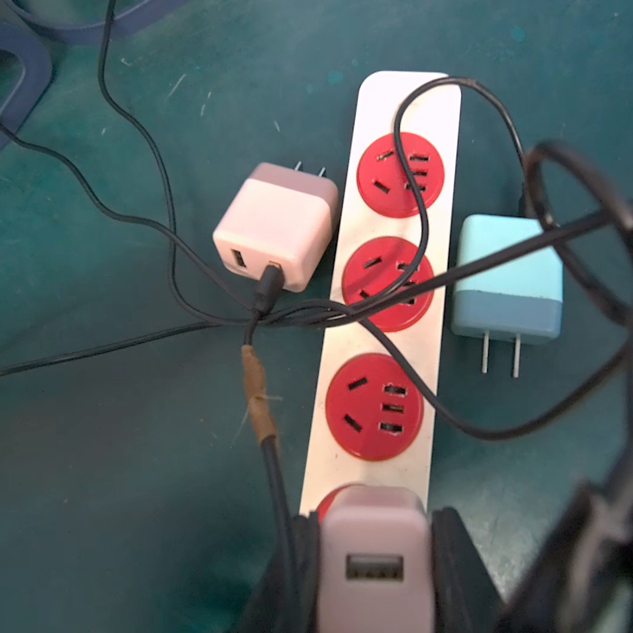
Set the gripper width for the plug near (283, 213): how wide is it (inches)?
Answer: 1.9 in.
